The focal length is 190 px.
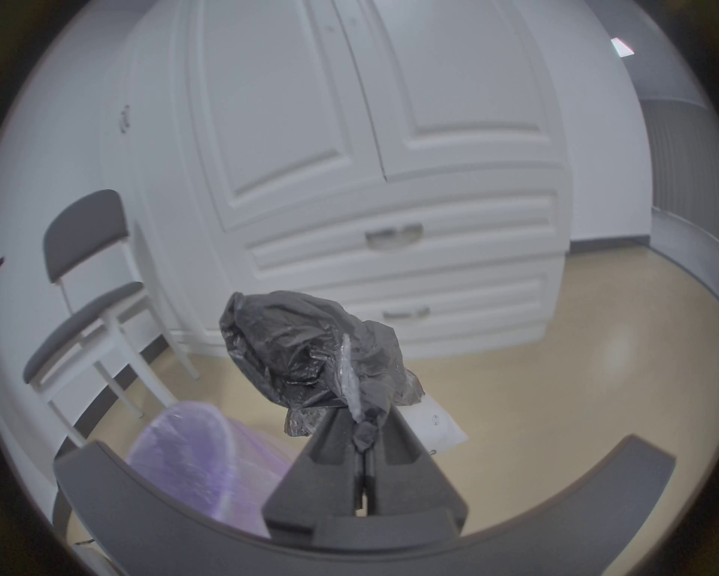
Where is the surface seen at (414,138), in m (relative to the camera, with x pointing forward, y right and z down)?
(0.278, 0.095, -0.258)

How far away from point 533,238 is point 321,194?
43.4cm

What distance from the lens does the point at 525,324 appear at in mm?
405

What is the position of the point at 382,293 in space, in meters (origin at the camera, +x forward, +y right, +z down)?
(0.428, 0.050, 0.012)

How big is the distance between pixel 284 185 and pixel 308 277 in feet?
0.666

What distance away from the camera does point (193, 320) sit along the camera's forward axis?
24.17 inches

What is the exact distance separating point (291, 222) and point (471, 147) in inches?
14.63

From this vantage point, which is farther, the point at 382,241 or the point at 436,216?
the point at 382,241

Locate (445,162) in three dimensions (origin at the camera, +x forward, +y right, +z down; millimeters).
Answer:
(286, 151, -218)

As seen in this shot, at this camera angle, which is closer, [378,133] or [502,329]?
[378,133]

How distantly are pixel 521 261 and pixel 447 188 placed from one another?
225mm

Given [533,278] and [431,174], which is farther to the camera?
[533,278]

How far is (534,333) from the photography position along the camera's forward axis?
418 millimetres

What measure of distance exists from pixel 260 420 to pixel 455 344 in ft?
1.841

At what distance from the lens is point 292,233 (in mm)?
390

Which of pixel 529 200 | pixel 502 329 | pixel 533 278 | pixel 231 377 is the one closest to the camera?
pixel 529 200

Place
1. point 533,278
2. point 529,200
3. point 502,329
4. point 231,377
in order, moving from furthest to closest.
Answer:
point 231,377 → point 502,329 → point 533,278 → point 529,200

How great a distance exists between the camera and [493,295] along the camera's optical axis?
0.385 meters

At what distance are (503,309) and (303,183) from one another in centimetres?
52.0

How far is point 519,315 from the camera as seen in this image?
1.297 ft

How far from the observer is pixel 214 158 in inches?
12.96

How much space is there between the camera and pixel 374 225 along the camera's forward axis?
0.357m

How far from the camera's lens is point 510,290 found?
1.221ft
